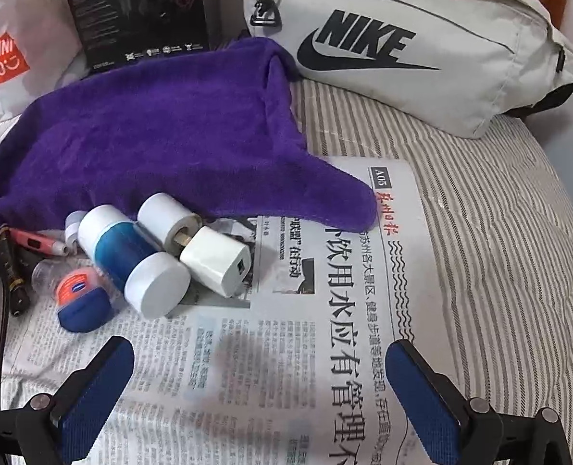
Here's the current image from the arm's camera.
**Between the spot at (105, 37) and the spot at (290, 256), what's closest to the camera?
Options: the spot at (290, 256) | the spot at (105, 37)**
the spot at (290, 256)

**How far away does the spot at (112, 100) sit from the point where this was shot?
Options: 108.6 cm | 28.8 cm | 44.8 cm | 69.8 cm**
28.8 cm

**What depth does the camera see the spot at (209, 391) at?
Options: 12.9 cm | 26.3 cm**
12.9 cm

